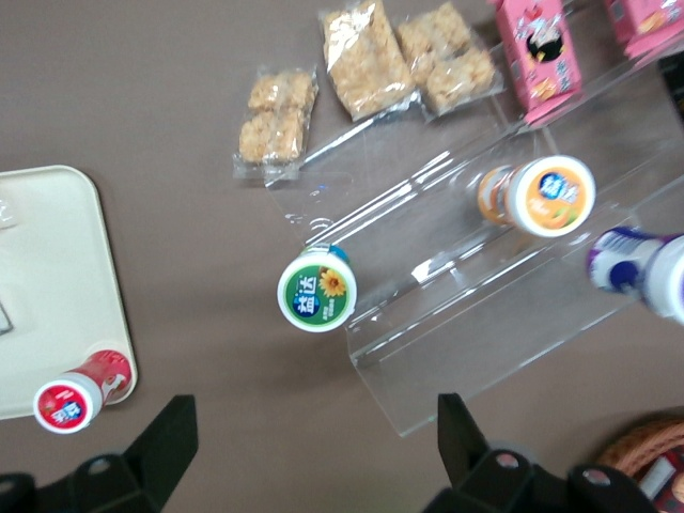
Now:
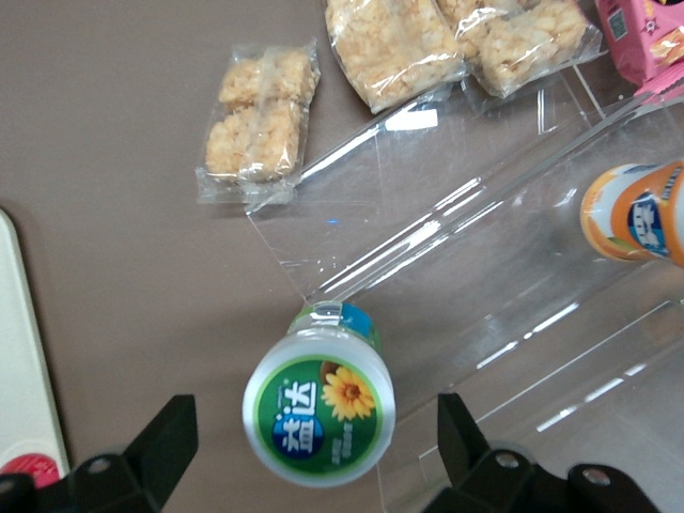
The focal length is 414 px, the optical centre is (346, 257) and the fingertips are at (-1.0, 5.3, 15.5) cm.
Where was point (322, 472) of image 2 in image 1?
[317, 324]
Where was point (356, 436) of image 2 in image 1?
[335, 305]
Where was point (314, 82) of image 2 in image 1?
[314, 95]
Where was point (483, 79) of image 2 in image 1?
[428, 101]
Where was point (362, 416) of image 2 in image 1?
[339, 295]
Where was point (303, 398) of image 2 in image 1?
[309, 285]
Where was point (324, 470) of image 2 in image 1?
[318, 323]
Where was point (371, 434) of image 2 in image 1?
[343, 305]
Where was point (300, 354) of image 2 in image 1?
[308, 263]
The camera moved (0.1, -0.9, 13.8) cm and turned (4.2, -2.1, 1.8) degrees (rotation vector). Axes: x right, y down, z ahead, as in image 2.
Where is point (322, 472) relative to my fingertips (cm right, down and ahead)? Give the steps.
In image 1: (317, 324)
Lens distortion: small
Corrected for the turn = (317, 324) rotated by (-4.2, 2.1, -1.8) degrees = (335, 356)
Disparity in y = 356 - 472 = -116 px
Pixels from centre = 356 - 257 = 99 px
Depth = (focal length * move down - pixels from centre * move ahead) / disparity = (414 * (-0.9) - 99 * 13.8) / (-116) = (-372.6 - 1366.2) / (-116) = -1738.8 / (-116) = 15.0 cm
Right of the camera = (x - centre x) * depth / focal length = (322 - 346) * 15.0 / 414 = -0.9 cm
Down from the camera = (y - centre y) * depth / focal length = (472 - 257) * 15.0 / 414 = 7.8 cm
Offset = (right, down, depth) - fingertips = (-0.9, 7.8, 15.0) - (-1.0, 5.3, 15.5) = (0.1, 2.5, -0.5) cm
Between the fingers? no
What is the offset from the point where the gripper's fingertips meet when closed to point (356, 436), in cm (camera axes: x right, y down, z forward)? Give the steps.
In image 1: (335, 305)
Lens distortion: small
Corrected for the turn = (335, 305) rotated by (-4.2, 2.1, -1.8) degrees = (352, 336)
Disparity in y = 336 - 436 = -100 px
Pixels from centre = 336 - 257 = 79 px
Depth = (focal length * move down - pixels from centre * move ahead) / disparity = (414 * (-0.9) - 79 * 13.8) / (-100) = (-372.6 - 1090.2) / (-100) = -1462.8 / (-100) = 14.6 cm
Right of the camera = (x - centre x) * depth / focal length = (356 - 346) * 14.6 / 414 = 0.4 cm
Down from the camera = (y - centre y) * depth / focal length = (436 - 257) * 14.6 / 414 = 6.3 cm
Offset = (right, down, depth) - fingertips = (0.4, 6.3, 14.6) - (-1.0, 5.3, 15.5) = (1.4, 1.0, -0.9) cm
Between the fingers? yes
